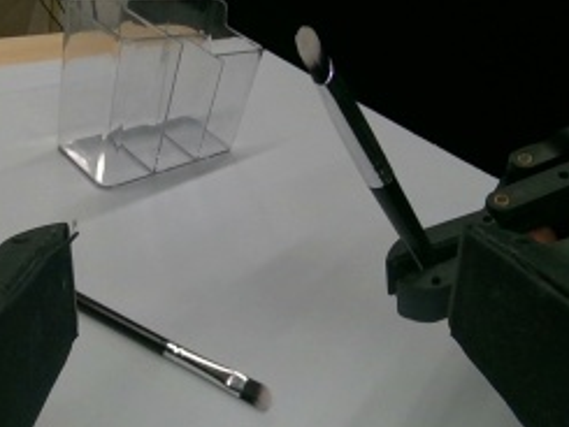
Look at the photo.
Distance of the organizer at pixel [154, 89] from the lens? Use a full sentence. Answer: From the look of it, the organizer at pixel [154, 89] is 0.292m from the camera.
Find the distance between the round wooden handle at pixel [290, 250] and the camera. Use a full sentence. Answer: No round wooden handle in view, so I can't say.
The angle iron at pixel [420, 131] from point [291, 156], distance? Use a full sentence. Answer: I can't tell, because I don't see any angle iron.
